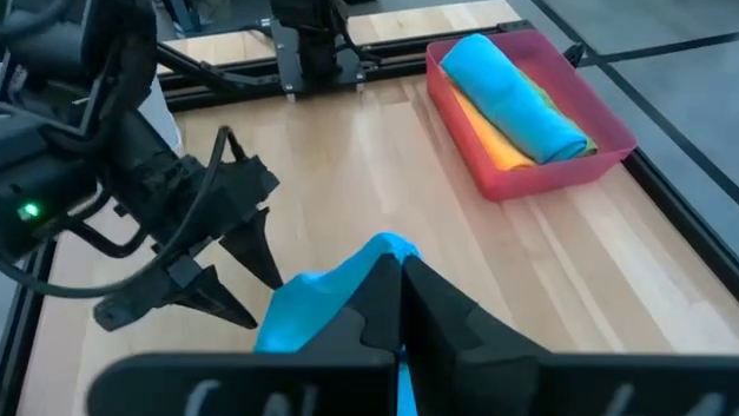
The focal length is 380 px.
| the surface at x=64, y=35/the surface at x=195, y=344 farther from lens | surface at x=195, y=344 |
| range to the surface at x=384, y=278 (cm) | 8.5 |
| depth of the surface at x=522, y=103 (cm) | 46.0 |
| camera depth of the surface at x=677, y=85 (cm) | 201.2 |
